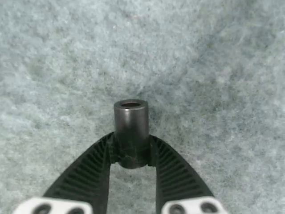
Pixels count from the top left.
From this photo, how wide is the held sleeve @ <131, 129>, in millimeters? Looks like 19 millimeters.
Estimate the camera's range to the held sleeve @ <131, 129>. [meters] Estimated at 0.105 meters.
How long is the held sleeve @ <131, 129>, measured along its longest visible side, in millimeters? around 38 millimeters
